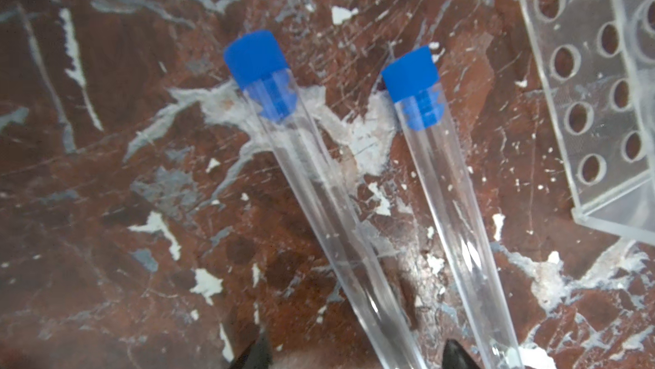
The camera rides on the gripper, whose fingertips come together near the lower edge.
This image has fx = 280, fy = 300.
To get the outer test tube at (410, 74) straight ahead of the gripper, up or down in its camera view? Up.
Along the line the hand is pointing, how far ahead of the fingertips does the outer test tube at (410, 74) lie? (Unit: meters) 0.026 m.
does the gripper need to shift left to line up with the outer test tube at (410, 74) No.
